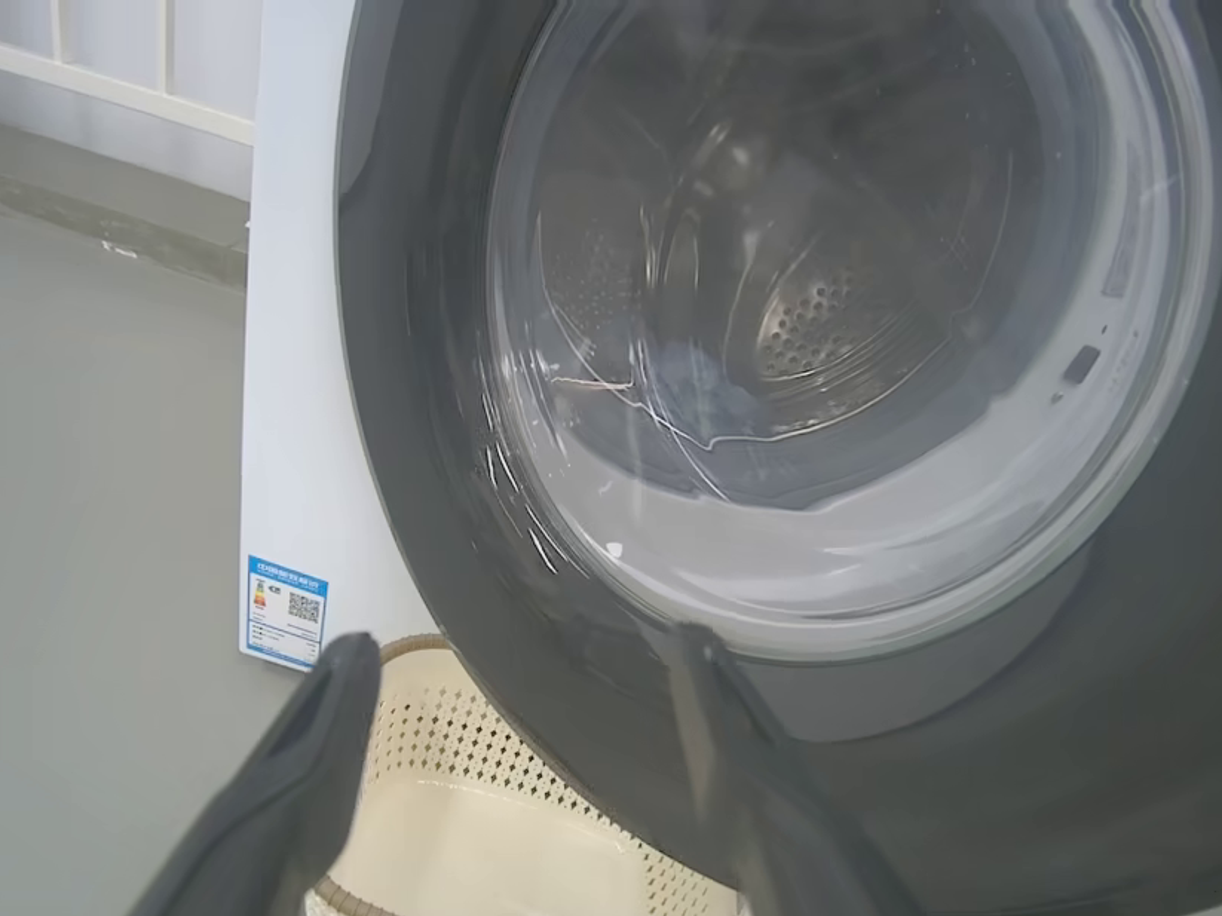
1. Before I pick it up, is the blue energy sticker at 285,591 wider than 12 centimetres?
no
